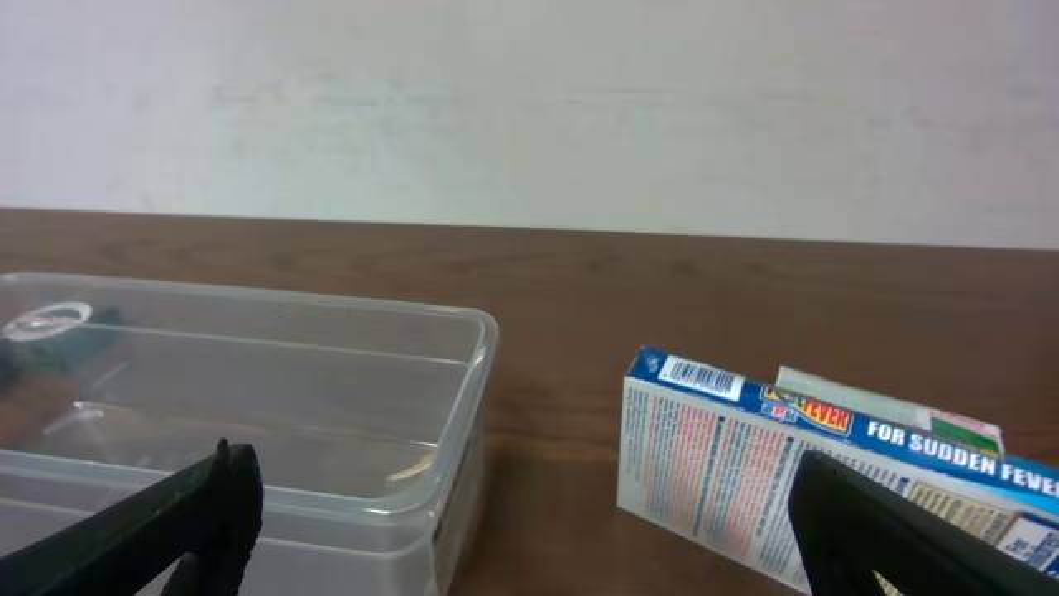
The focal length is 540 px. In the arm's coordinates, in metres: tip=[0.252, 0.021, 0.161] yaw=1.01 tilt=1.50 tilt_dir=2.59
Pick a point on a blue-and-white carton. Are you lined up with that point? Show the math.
Blue-and-white carton: pixel (780, 464)
Going straight down, the gripper lands: below the image
Offset right in the image: about 0.100 m
Offset up in the image: about 0.093 m
Image right, in the arm's axes = (cos(yaw), sin(yaw)) = (cos(1.01), sin(1.01)) = (0.532, 0.847)
Image up, in the arm's axes = (-sin(yaw), cos(yaw)) = (-0.847, 0.532)
Move = offset right * image right + offset up * image up = 0.100 * (0.532, 0.847) + 0.093 * (-0.847, 0.532) = (-0.026, 0.134) m
New position = tip + move = (0.252, 0.021) + (-0.026, 0.134) = (0.226, 0.155) m
Distance to move = sqrt((-0.026)^2 + 0.134^2) = 0.136 m
Lined up (within 0.02 m)? 0.136 >= 0.02, so no
